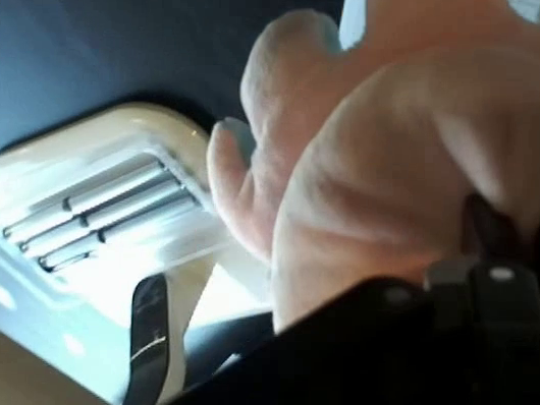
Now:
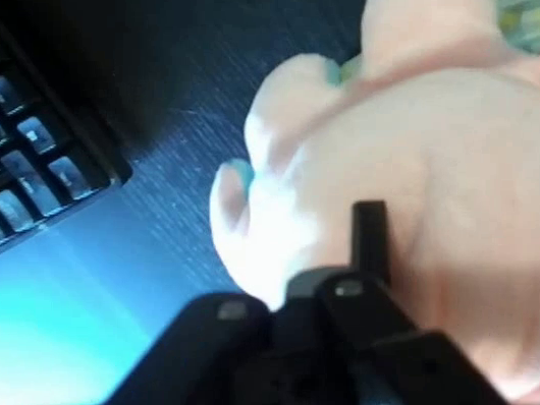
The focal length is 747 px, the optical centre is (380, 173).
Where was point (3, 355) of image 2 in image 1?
out of view
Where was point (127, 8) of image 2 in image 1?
out of view
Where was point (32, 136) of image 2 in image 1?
out of view
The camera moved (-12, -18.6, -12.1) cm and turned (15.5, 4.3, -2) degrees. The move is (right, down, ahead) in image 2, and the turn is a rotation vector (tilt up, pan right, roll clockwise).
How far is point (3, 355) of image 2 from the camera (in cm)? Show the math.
In image 1: out of view, so can't triangulate
Depth by eye ≈ 48.2 cm
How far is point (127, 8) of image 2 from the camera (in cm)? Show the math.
In image 1: out of view, so can't triangulate
Depth by eye ≈ 36.8 cm
